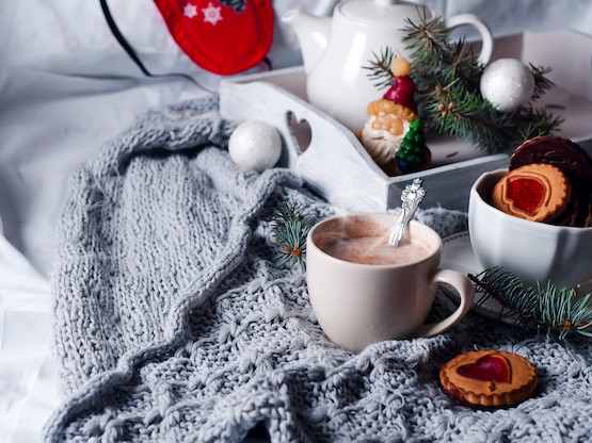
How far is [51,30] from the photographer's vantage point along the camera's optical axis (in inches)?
48.6

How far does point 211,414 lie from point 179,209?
0.36 meters

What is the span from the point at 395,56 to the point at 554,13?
59 cm

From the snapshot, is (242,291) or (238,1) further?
(238,1)

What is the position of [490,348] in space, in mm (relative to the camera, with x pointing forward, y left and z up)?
(713, -165, -108)

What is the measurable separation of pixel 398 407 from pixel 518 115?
0.47m

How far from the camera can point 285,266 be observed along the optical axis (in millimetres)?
825

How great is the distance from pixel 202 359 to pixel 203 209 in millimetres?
265

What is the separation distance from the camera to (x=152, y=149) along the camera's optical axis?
106 cm

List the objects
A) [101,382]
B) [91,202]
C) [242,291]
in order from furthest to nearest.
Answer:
[91,202], [242,291], [101,382]

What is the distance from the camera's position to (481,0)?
1.40 meters

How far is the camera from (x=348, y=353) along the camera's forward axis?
2.28ft

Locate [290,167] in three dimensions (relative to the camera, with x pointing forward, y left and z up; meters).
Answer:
(1.01, 0.01, 0.06)

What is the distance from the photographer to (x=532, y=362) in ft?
2.27

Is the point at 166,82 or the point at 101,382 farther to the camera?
the point at 166,82

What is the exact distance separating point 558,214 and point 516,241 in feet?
0.13

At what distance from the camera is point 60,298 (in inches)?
30.3

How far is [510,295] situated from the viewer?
2.34 ft

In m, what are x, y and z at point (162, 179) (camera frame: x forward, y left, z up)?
(1.00, 0.16, 0.05)

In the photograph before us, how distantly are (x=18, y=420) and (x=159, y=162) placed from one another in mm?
443

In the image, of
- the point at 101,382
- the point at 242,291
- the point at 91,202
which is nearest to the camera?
the point at 101,382

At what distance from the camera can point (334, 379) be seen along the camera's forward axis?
0.64m
